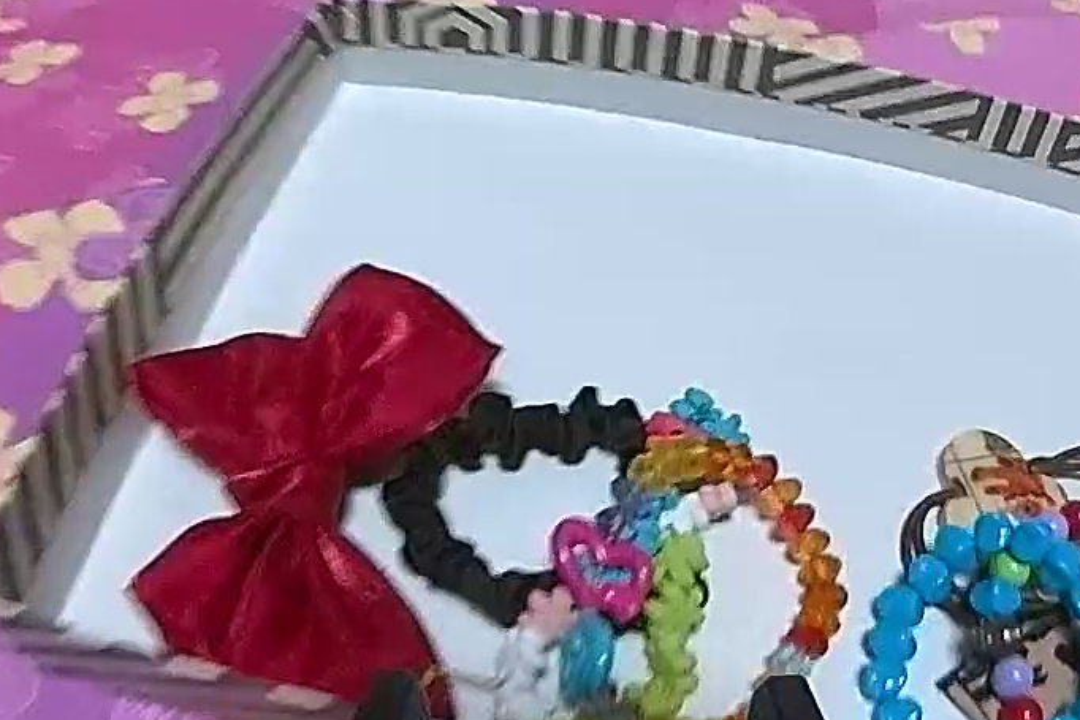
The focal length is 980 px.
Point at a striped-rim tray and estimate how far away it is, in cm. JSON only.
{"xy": [754, 72], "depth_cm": 28.5}
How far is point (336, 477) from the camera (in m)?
0.206
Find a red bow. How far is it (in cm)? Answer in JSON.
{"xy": [293, 491], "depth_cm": 19.9}
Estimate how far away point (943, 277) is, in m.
0.274
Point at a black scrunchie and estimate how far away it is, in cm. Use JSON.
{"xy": [499, 491], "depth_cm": 22.4}
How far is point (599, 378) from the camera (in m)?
0.244
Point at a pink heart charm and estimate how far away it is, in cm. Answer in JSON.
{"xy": [599, 573], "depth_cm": 19.2}
